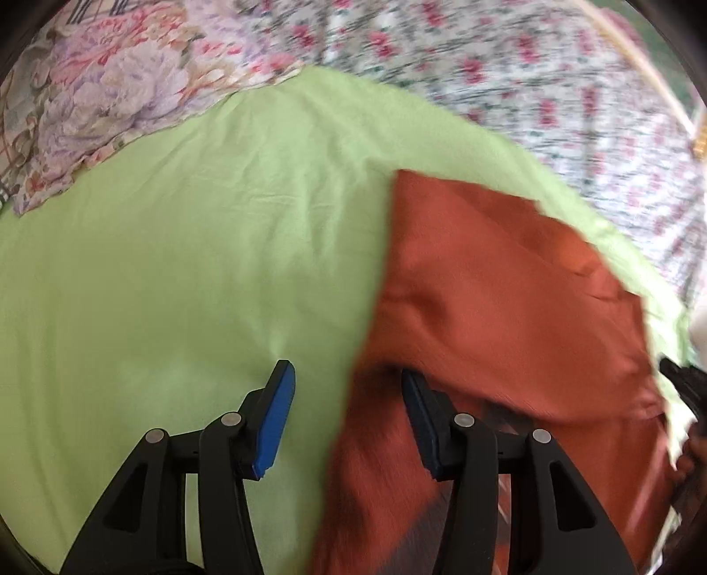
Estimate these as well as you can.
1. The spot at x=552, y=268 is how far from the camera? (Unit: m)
0.198
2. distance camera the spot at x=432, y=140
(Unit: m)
0.293
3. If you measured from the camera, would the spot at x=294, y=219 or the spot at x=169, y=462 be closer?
spot at x=169, y=462
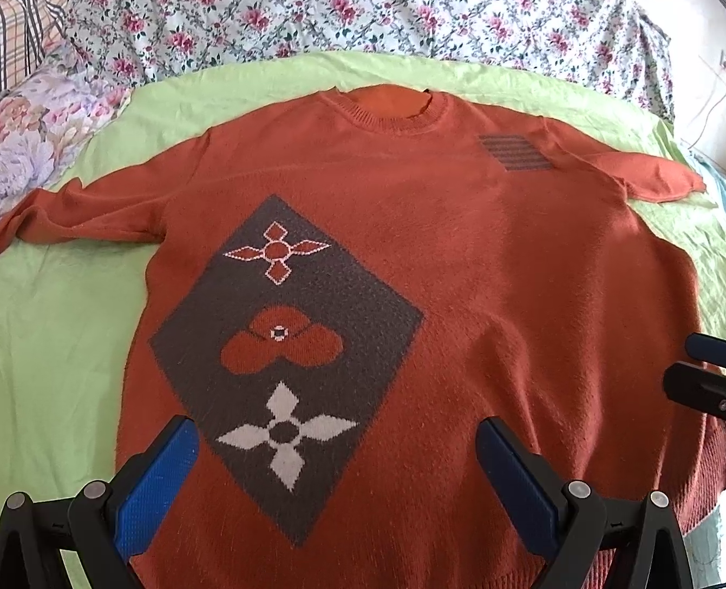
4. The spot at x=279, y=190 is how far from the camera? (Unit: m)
0.278
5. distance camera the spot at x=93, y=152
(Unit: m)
0.367
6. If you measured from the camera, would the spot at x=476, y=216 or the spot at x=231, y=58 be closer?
spot at x=476, y=216
